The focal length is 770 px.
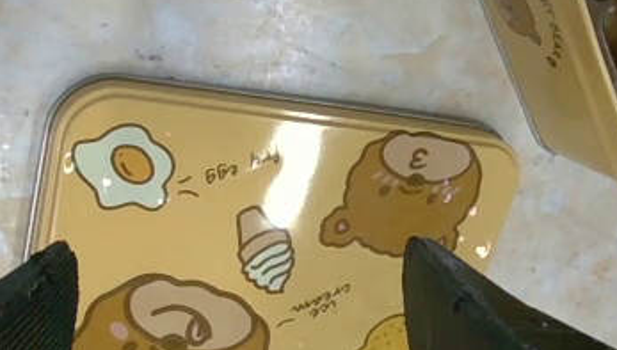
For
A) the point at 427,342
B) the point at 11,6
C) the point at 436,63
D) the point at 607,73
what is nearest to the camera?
the point at 427,342

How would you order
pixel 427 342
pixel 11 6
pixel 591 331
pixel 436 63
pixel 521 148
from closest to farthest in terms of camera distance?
pixel 427 342 → pixel 11 6 → pixel 436 63 → pixel 521 148 → pixel 591 331

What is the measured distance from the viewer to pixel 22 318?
0.102 metres

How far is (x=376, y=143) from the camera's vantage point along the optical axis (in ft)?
0.917

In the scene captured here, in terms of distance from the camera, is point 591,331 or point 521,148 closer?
point 521,148

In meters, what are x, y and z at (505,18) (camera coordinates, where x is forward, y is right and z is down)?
(0.281, 0.070, -0.056)

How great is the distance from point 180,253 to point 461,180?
4.39 inches

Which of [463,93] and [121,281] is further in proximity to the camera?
[463,93]

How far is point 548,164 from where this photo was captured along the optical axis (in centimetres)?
33.8

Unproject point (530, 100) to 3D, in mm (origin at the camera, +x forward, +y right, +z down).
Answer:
(307, 85, -29)

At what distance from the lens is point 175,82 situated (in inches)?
9.96

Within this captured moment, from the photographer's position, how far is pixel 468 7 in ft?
0.956

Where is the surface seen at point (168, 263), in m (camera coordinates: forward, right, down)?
(0.266, -0.050, 0.031)

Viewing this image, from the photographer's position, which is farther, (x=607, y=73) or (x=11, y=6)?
(x=607, y=73)

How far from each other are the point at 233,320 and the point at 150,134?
0.271 feet

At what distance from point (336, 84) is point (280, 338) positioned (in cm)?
10.0

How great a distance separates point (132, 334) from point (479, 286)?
0.586 feet

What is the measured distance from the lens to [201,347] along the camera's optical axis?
28.5cm

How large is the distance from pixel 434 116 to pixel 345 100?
4.0cm

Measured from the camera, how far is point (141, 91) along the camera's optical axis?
241 millimetres

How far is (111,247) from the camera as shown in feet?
0.838

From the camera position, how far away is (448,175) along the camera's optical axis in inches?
11.73

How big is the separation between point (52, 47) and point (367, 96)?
116 mm
